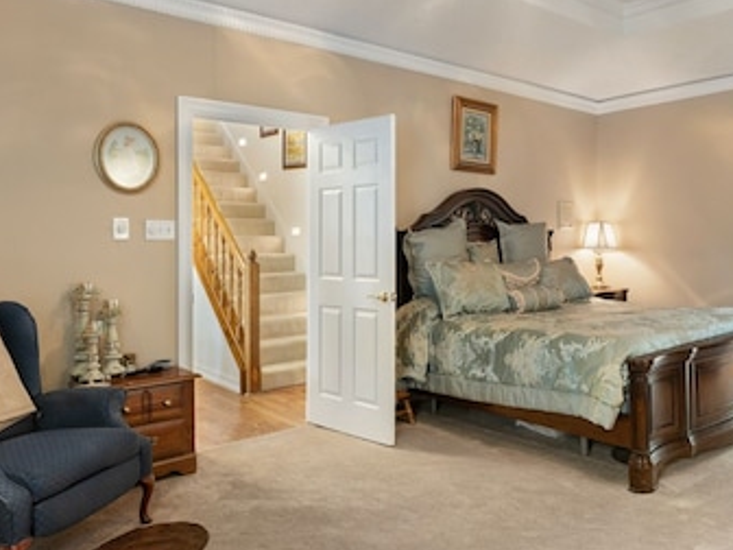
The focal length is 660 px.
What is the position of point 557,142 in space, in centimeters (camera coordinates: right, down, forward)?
(194, -134, 640)

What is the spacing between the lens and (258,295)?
236 inches

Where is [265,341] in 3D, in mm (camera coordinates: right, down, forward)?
(-862, 588, 6251)

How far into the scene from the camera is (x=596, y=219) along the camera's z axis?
6.77 metres

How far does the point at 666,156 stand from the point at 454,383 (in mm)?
3461

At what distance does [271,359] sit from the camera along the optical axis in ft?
20.2

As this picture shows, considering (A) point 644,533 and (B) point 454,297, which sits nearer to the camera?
(A) point 644,533

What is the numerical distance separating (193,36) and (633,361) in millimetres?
3332

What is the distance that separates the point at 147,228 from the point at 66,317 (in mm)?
664

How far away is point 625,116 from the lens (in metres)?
6.44

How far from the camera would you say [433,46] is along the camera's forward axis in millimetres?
5177

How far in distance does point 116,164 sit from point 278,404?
2.28 meters

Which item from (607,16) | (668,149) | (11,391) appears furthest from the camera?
(668,149)

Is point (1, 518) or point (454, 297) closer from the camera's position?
point (1, 518)

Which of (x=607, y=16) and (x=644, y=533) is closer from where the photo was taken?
(x=644, y=533)

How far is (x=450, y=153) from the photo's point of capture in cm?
563

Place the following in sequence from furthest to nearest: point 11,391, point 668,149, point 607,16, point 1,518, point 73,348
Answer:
point 668,149 > point 607,16 > point 73,348 > point 11,391 > point 1,518

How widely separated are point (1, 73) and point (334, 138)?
186 centimetres

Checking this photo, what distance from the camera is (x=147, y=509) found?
3352 millimetres

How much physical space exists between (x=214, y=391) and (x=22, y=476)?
3.34m

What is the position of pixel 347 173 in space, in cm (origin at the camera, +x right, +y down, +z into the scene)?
(-10, -69, 452)

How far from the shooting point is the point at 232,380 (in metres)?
6.20

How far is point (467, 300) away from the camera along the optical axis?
4503 mm
